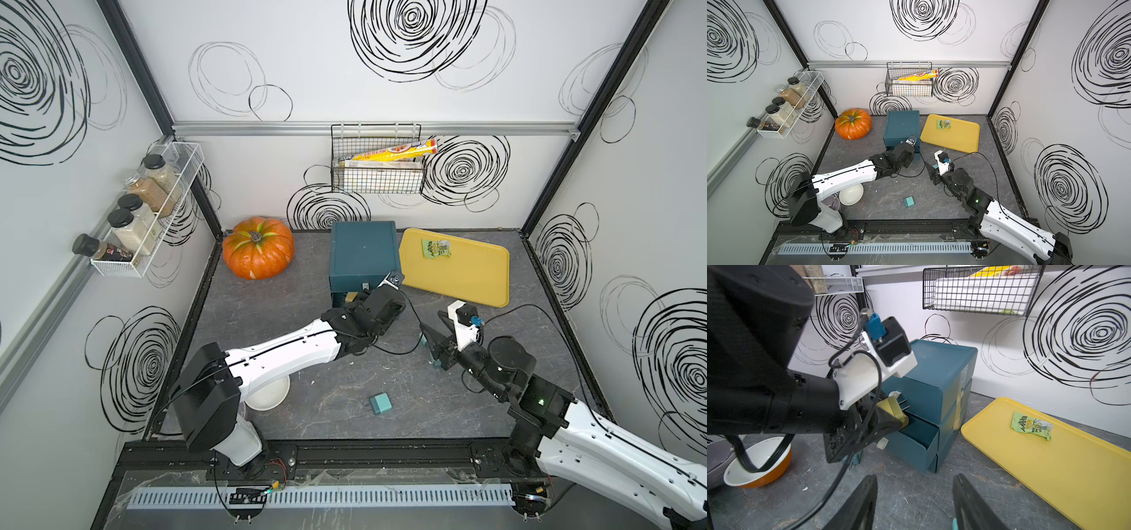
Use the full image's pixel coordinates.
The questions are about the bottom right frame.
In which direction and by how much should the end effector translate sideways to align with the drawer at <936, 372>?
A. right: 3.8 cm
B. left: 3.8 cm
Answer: A
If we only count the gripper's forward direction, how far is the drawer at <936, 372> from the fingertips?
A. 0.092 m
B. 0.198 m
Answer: B
